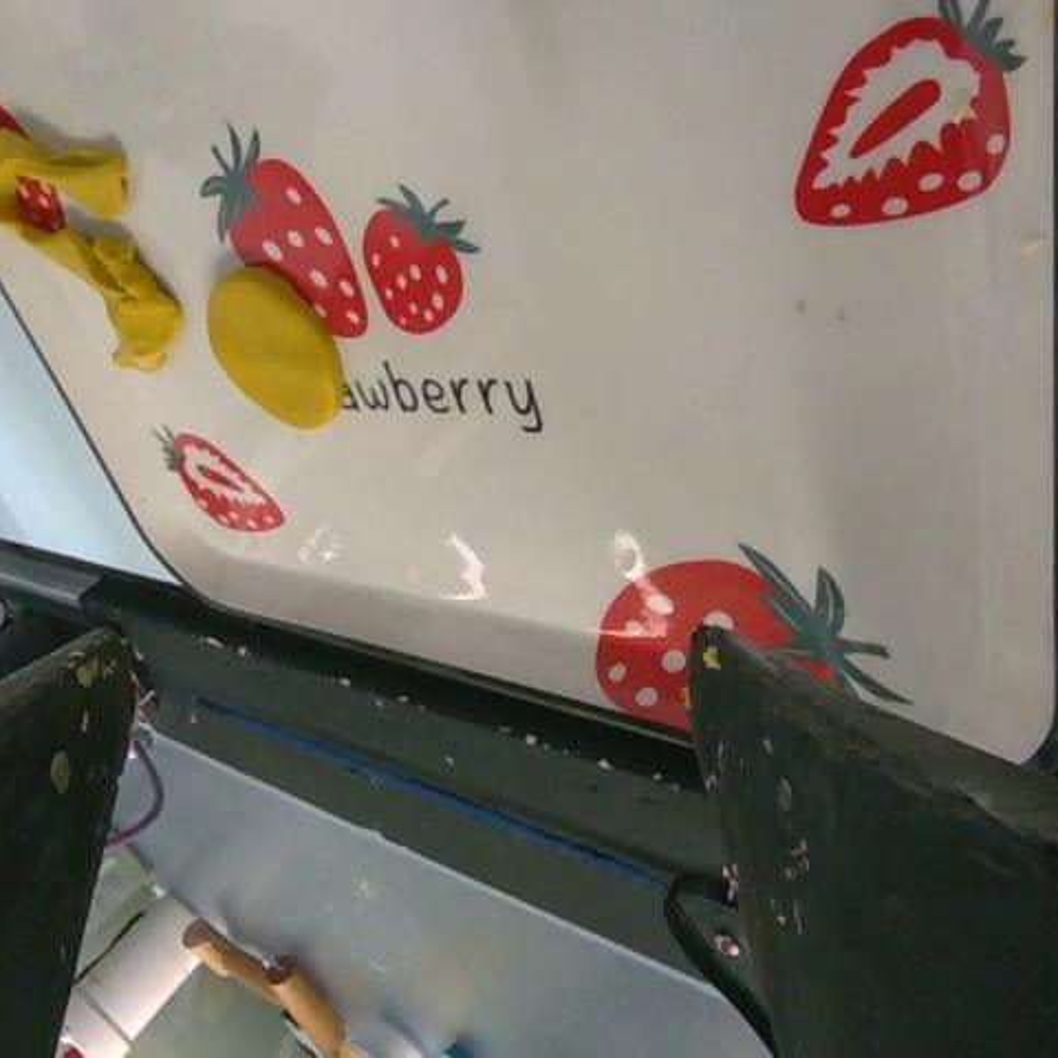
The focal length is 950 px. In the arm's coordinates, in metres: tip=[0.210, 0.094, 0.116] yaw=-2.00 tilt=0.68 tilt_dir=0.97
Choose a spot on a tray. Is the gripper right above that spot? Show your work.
Tray: at (673, 241)
Where the gripper would land: (702, 355)
Error right in the image ≈ -0.012 m
Error up in the image ≈ 0.023 m
Image right, in the arm's axes = (cos(yaw), sin(yaw)) = (cos(-2.00), sin(-2.00)) = (-0.416, -0.909)
Image up, in the arm's axes = (-sin(yaw), cos(yaw)) = (0.909, -0.416)
Move = error right × image right + error up × image up = -0.012 × (-0.416, -0.909) + 0.023 × (0.909, -0.416) = (0.026, 0.001) m
New position = tip + move = (0.210, 0.094) + (0.026, 0.001) = (0.236, 0.095) m
Length of the move = √(0.026² + 0.001²) = 0.026 m
Lined up (within 0.02 m)? 0.026 ≥ 0.02, so no
